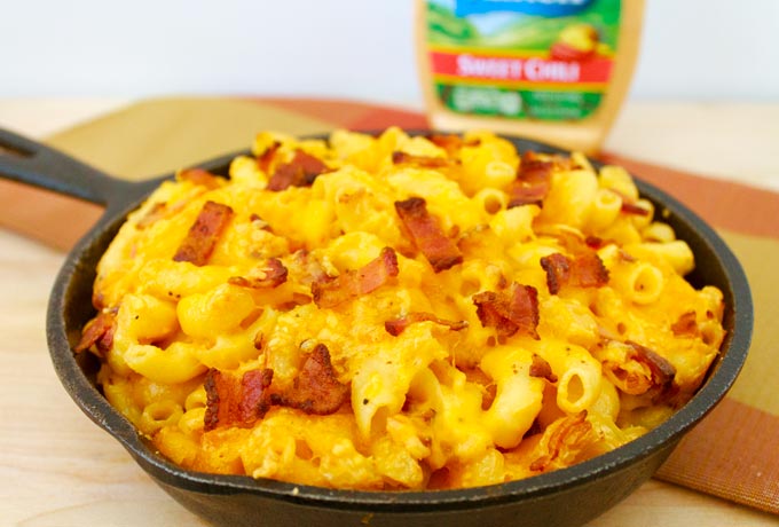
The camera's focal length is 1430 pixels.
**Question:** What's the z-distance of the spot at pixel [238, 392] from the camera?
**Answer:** Roughly 33.4 centimeters.

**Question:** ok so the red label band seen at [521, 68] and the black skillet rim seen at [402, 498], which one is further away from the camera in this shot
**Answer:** The red label band.

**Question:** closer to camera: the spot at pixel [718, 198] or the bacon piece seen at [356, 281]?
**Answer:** The bacon piece seen at [356, 281].

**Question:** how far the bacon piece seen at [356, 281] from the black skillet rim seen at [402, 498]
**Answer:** Roughly 5.8 centimeters.

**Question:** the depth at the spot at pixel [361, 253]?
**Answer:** Roughly 35.1 centimeters.

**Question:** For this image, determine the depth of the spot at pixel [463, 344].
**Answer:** Roughly 34.1 centimeters.

